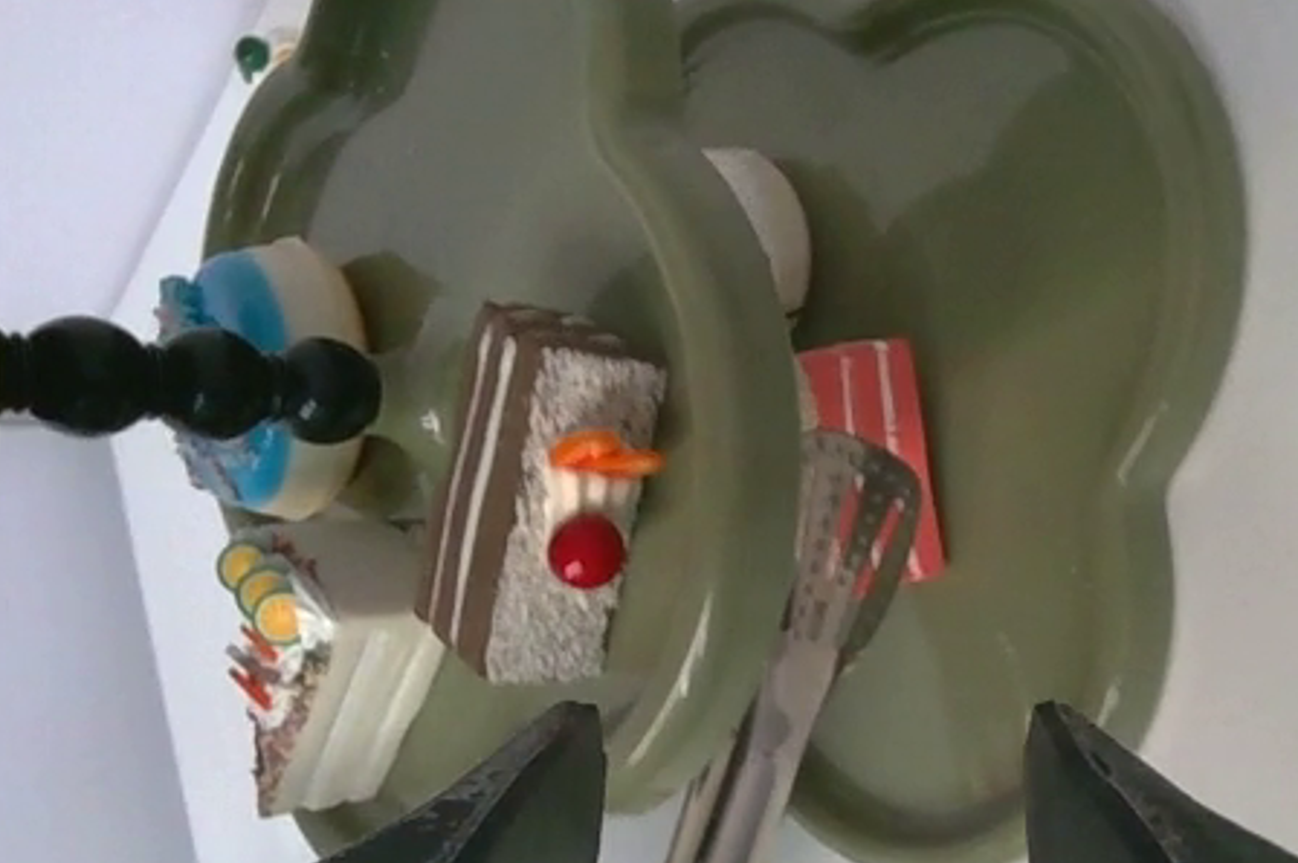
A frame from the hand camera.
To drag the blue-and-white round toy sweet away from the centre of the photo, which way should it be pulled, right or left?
left
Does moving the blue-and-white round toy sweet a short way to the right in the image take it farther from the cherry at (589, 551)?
no
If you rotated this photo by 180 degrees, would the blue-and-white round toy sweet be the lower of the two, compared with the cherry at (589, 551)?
yes
